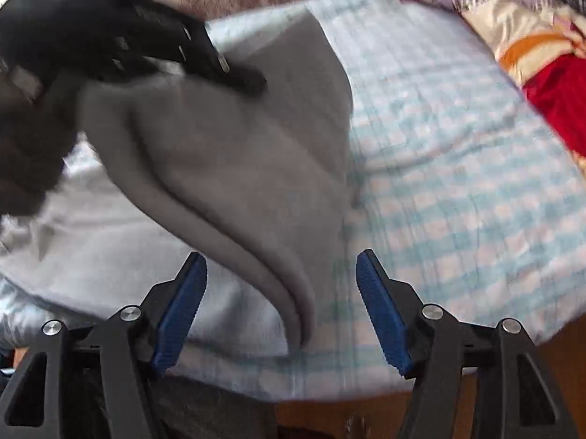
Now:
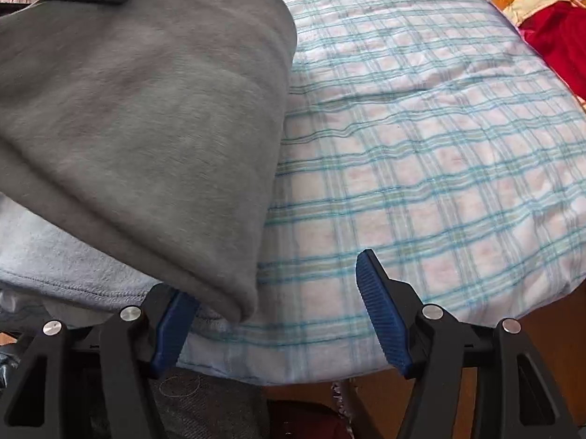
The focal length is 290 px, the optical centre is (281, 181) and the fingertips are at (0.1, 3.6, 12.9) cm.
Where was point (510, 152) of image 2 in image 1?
[494, 218]
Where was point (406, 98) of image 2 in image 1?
[408, 171]
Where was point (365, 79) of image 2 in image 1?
[375, 153]
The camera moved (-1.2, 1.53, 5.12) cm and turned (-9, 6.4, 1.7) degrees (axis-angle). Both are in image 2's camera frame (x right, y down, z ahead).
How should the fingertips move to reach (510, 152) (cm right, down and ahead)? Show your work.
Same point in image 1: (494, 218)
Lens distortion: too large to triangulate
Depth by eye ≈ 16.0 cm
Right of the camera ≈ 16.6 cm
Down from the camera ≈ -2.1 cm
Offset = (right, down, depth) - fingertips = (16.6, -2.1, 16.0) - (0.1, 3.6, 12.9) = (16.5, -5.7, 3.1) cm
Between the fingers? no
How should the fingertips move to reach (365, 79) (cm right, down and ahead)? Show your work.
Same point in image 1: (375, 153)
Lens distortion: too large to triangulate
Depth by eye ≈ 24.6 cm
Right of the camera ≈ 7.7 cm
Down from the camera ≈ -9.4 cm
Offset = (right, down, depth) - fingertips = (7.7, -9.4, 24.6) - (0.1, 3.6, 12.9) = (7.6, -13.0, 11.7) cm
Between the fingers? no
